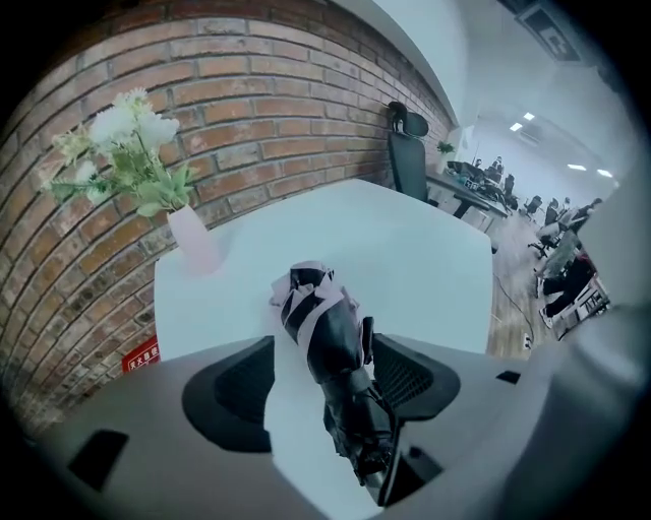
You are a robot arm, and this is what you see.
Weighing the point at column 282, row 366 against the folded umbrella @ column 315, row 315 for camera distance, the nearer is the folded umbrella @ column 315, row 315.
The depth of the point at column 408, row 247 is 322 mm.
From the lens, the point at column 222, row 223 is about 376 mm away.
